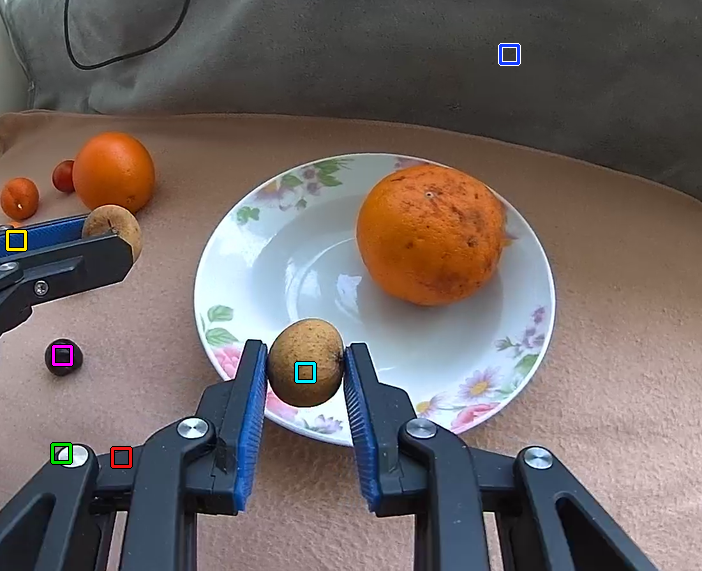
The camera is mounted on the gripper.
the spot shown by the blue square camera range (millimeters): 213
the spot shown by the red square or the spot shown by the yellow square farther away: spot shown by the yellow square
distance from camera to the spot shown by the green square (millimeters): 59
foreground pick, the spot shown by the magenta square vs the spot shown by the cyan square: spot shown by the cyan square
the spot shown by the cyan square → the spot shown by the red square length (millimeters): 56
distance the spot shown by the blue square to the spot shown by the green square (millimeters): 293
